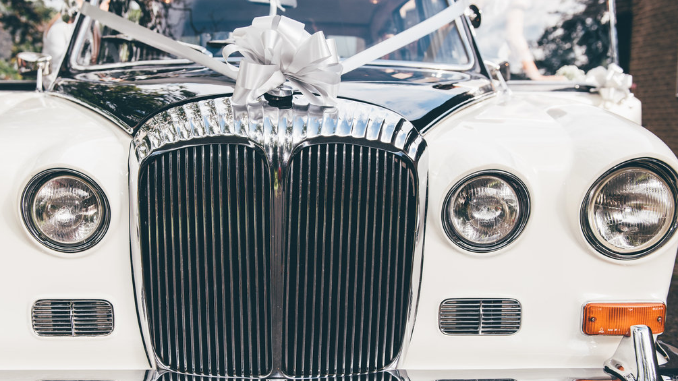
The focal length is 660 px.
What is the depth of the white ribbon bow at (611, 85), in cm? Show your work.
Endpoints: (597, 66), (627, 97)
Physical span: about 23.6 cm
Span in pixels = sqrt((627 - 597)^2 + (97 - 66)^2) = 43 px
Depth = focal length * physical span / span in pixels = 660 * 23.6 / 43 = 362.2 cm
